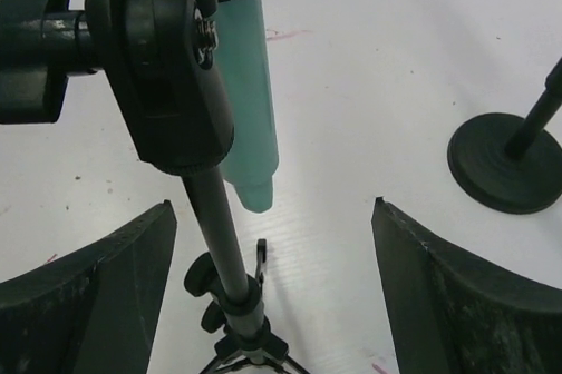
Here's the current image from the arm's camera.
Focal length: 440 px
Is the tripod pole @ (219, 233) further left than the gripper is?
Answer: Yes
